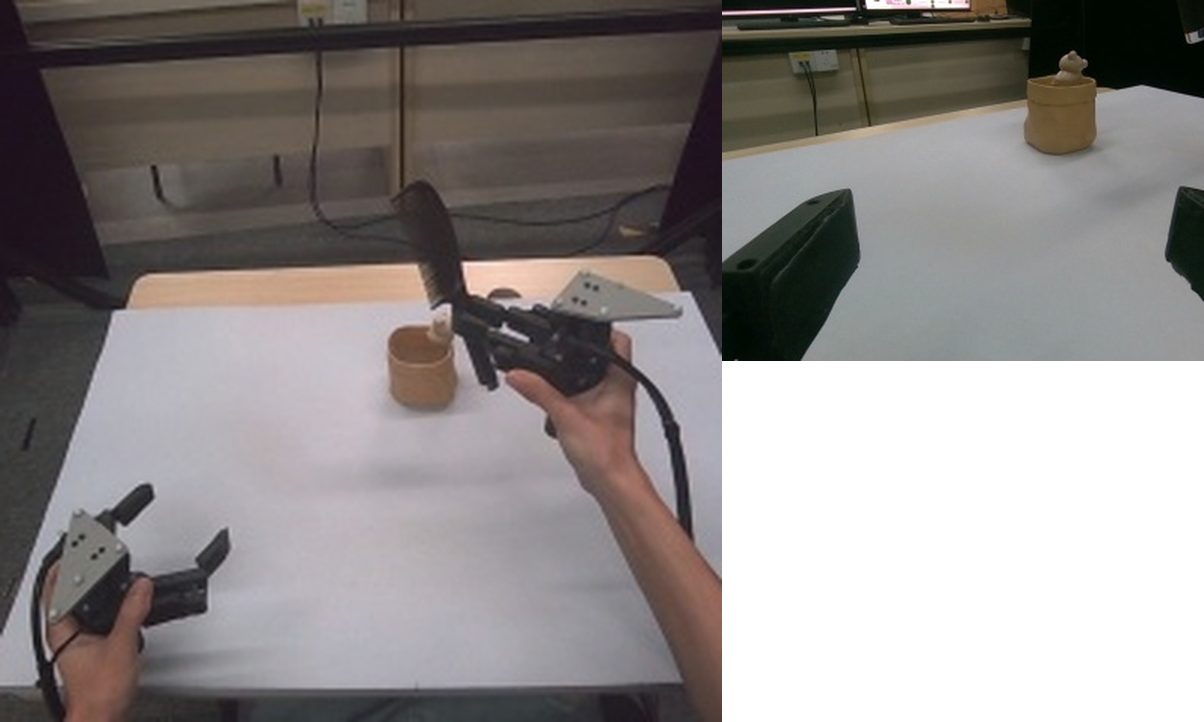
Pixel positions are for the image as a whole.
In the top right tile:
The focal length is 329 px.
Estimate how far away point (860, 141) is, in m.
0.42
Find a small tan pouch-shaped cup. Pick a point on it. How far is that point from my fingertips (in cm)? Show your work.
Where the fingertips would meet: at (1007, 202), depth ≈ 11.4 cm
Small tan pouch-shaped cup: at (1063, 114), depth ≈ 35.6 cm
Forward = object depth - fingertip depth = 35.6 - 11.4 = 24.2 cm
Right of the fingertips ≈ 8.1 cm
Down from the fingertips ≈ -7.9 cm
Straight-line distance = sqrt(forward^2 + right^2 + down^2) = sqrt(24.2^2 + 8.1^2 + (-7.9)^2) = 26.7 cm
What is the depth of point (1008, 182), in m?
0.32
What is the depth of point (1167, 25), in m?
0.96
